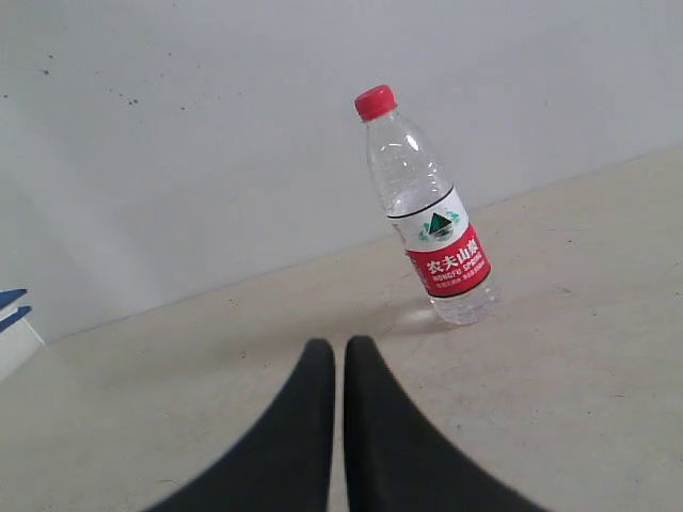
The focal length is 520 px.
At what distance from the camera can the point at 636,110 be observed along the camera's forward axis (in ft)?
1.880

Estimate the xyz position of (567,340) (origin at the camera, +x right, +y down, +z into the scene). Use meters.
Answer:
(0.177, 0.083, 0.411)

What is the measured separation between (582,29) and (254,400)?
51.2 centimetres

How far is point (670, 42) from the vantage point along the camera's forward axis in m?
0.532

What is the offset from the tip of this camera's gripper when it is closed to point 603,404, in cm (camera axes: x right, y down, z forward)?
(17.3, 8.0, 22.7)

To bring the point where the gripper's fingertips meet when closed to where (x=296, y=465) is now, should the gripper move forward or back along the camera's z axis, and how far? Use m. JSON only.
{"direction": "back", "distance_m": 0.051}

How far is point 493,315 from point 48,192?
2.423ft

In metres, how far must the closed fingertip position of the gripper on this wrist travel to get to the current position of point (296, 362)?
0.470

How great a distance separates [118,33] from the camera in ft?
2.249

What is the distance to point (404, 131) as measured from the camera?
440mm

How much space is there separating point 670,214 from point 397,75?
320 millimetres

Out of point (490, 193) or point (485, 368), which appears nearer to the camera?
point (485, 368)

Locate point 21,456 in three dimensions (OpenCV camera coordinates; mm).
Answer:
(-421, 294, 702)

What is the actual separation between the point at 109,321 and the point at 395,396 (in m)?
1.016

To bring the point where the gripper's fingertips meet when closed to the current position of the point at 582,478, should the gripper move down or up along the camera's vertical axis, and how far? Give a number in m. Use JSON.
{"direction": "down", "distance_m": 0.111}

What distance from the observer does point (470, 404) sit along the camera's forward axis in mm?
401

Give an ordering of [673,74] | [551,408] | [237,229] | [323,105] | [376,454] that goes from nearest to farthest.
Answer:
[376,454] < [551,408] < [673,74] < [323,105] < [237,229]

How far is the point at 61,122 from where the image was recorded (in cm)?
78.4

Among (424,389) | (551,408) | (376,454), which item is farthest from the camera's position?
(424,389)

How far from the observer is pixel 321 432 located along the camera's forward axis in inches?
3.10

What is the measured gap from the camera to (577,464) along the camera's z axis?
32.0 cm

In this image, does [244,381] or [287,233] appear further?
[287,233]

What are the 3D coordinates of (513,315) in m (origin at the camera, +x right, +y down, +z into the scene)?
(0.154, 0.072, 0.467)

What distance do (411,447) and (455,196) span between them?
0.390m

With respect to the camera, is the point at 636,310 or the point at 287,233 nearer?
the point at 636,310

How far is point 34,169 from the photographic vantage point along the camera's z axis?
2.776ft
